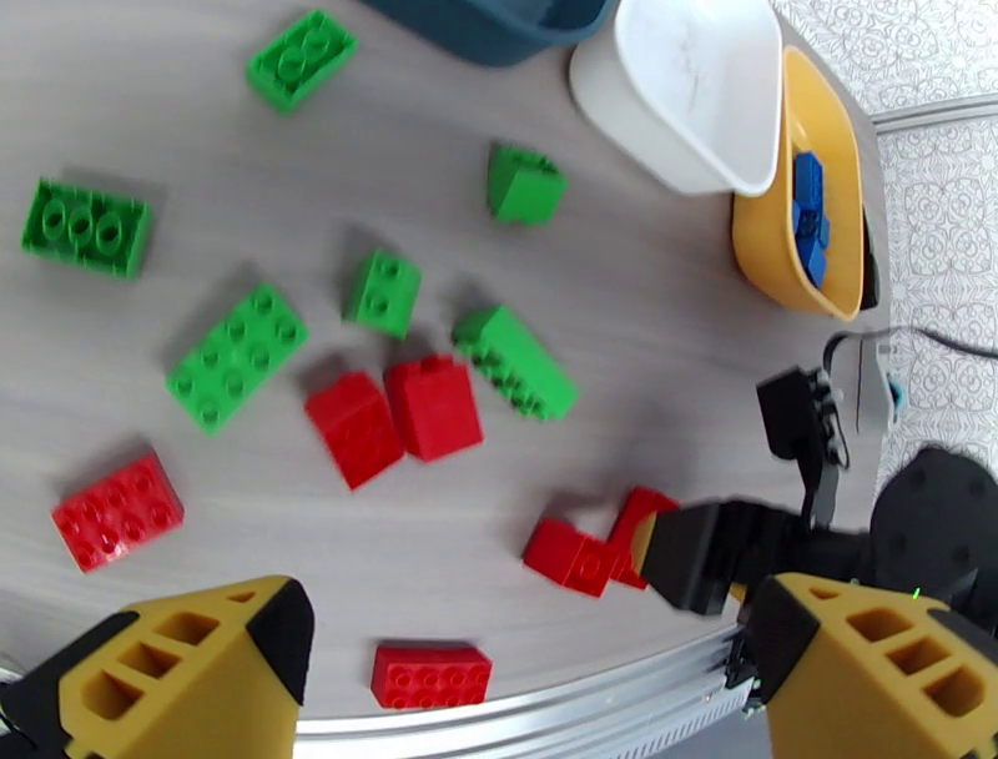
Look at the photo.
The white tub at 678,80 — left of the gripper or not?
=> no
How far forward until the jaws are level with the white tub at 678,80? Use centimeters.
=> 36.3
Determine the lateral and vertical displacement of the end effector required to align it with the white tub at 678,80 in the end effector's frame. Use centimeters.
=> right: 13.1 and up: 12.7
